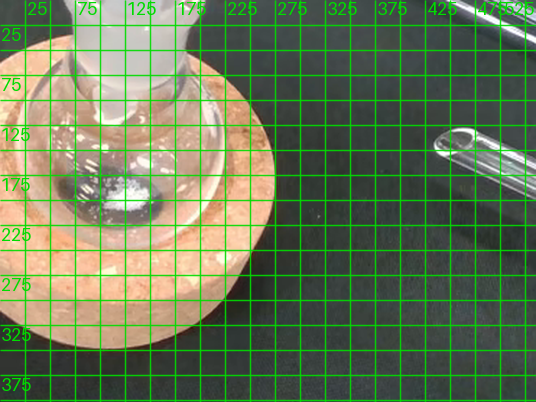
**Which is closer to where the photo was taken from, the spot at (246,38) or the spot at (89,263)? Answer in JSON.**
{"estimate": "spot at (89,263)"}

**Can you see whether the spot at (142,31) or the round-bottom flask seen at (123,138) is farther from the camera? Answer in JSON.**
{"estimate": "round-bottom flask seen at (123,138)"}

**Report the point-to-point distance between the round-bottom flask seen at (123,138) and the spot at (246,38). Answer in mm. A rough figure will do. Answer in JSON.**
{"estimate_mm": 103}

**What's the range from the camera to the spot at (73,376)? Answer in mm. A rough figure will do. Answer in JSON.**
{"estimate_mm": 215}

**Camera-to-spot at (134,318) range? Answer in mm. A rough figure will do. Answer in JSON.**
{"estimate_mm": 207}

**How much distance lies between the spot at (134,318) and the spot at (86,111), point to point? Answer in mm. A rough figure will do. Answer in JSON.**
{"estimate_mm": 50}

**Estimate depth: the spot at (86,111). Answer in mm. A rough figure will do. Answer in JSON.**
{"estimate_mm": 193}

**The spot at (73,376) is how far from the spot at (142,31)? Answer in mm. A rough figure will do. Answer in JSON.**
{"estimate_mm": 93}

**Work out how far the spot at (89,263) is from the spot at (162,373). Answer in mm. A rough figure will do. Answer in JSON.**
{"estimate_mm": 39}

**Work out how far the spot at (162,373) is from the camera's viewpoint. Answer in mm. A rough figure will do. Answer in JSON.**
{"estimate_mm": 222}

